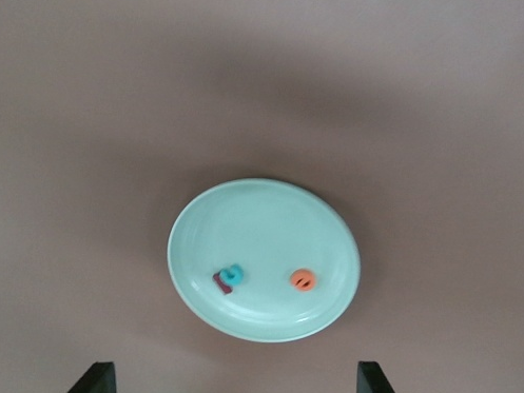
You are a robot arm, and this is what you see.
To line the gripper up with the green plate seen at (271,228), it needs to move 18mm to the right.
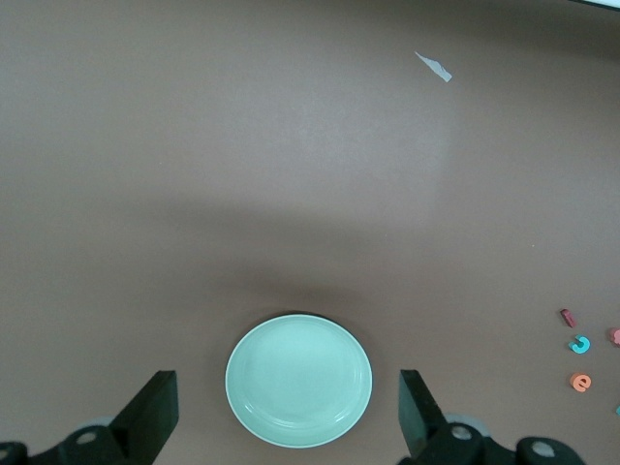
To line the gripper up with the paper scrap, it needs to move 159mm to the right.
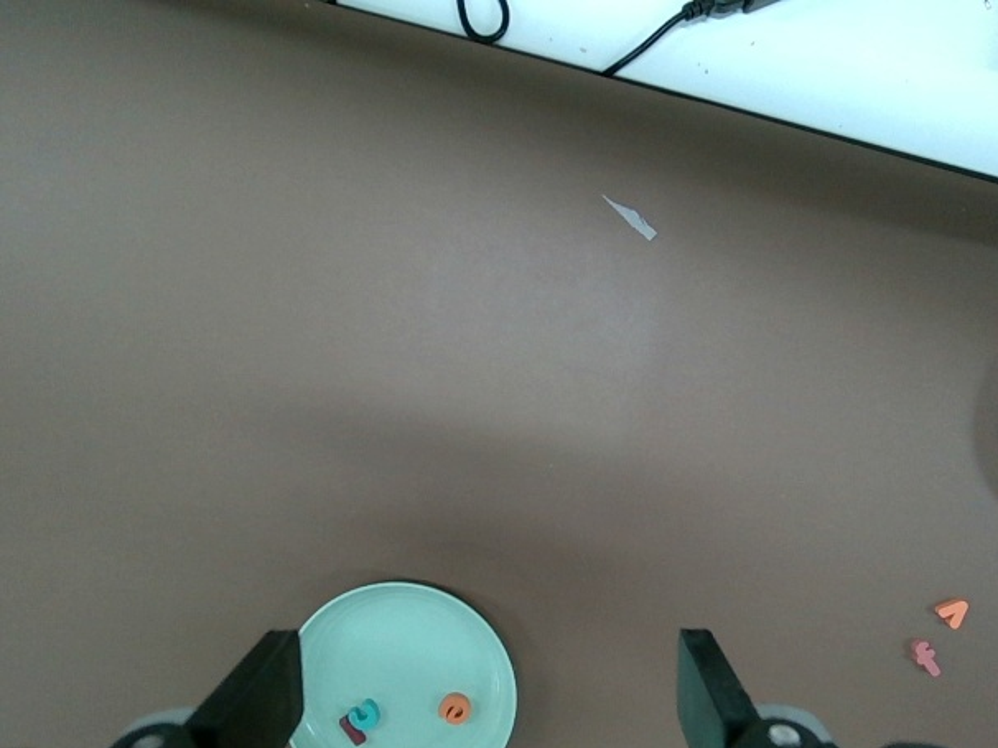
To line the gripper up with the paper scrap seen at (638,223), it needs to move 98mm to the right.
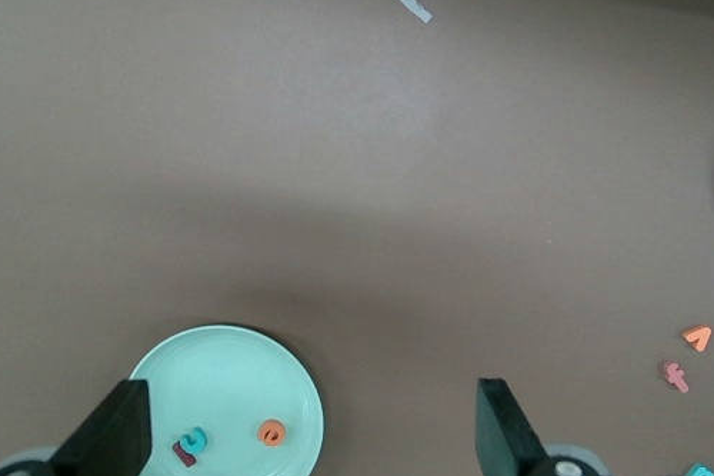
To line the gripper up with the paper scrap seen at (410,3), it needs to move 68mm to the right.
